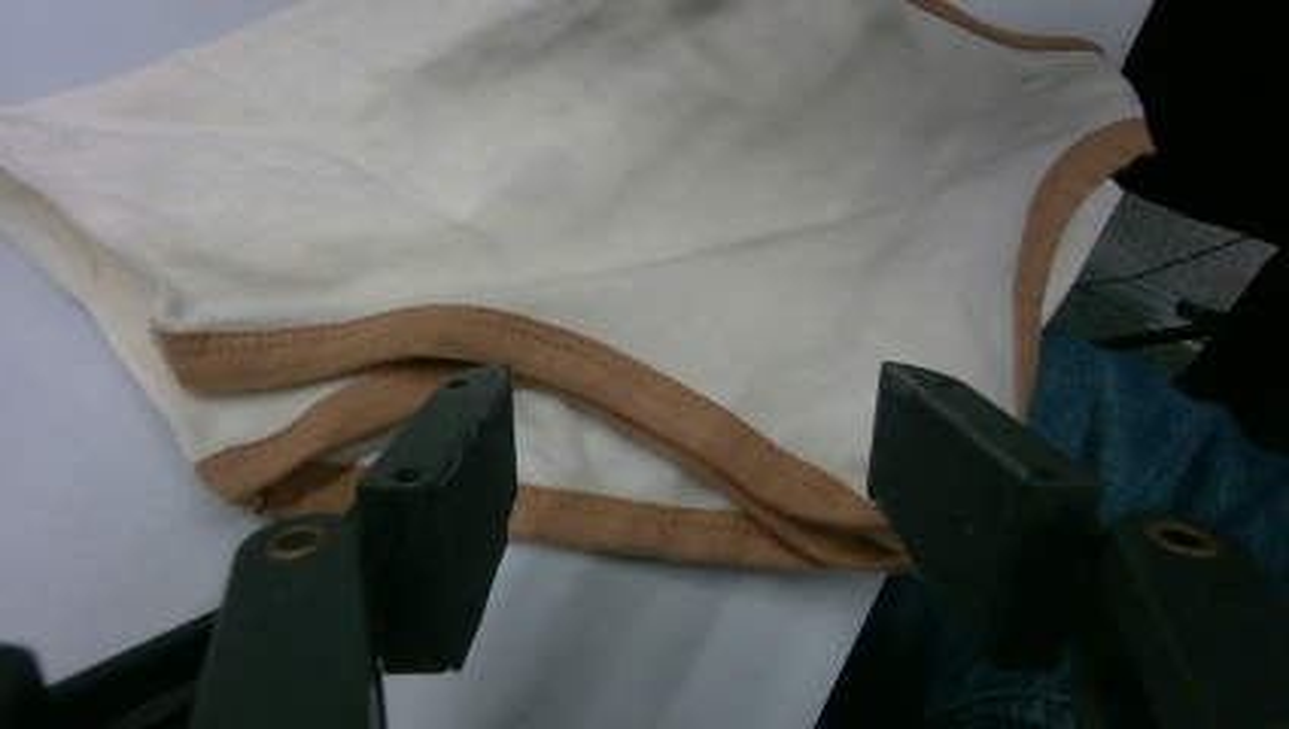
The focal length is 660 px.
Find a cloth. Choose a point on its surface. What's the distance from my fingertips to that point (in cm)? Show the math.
Where the fingertips would meet: at (699, 408), depth ~ 11.4 cm
Cloth: at (691, 205), depth ~ 17.7 cm
Forward = object depth - fingertip depth = 17.7 - 11.4 = 6.3 cm
Right of the fingertips ~ 0.3 cm
Down from the fingertips ~ -5.0 cm
Total distance = sqrt(forward**2 + right**2 + down**2) = sqrt(6.3**2 + 0.3**2 + (-5.0)**2) = 8.0 cm
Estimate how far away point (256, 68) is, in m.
0.185
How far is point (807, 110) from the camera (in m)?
0.206
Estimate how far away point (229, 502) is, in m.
0.114
